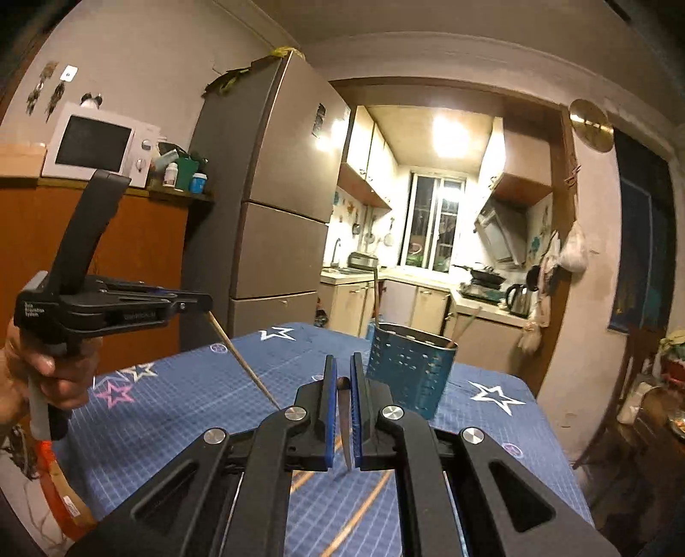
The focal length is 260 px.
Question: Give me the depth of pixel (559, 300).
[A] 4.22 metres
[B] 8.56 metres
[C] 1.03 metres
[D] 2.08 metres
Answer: [C]

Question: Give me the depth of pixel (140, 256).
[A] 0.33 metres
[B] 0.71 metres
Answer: [B]

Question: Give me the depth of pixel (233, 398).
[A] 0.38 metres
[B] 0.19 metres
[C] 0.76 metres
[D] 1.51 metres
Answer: [A]

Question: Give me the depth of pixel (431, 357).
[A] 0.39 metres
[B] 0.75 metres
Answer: [A]

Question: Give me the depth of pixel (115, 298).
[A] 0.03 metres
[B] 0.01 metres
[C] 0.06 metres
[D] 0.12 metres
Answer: [D]

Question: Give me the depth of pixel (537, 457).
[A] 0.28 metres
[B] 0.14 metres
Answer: [A]

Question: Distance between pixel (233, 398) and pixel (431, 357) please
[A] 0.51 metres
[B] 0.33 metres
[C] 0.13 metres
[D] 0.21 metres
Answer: [B]

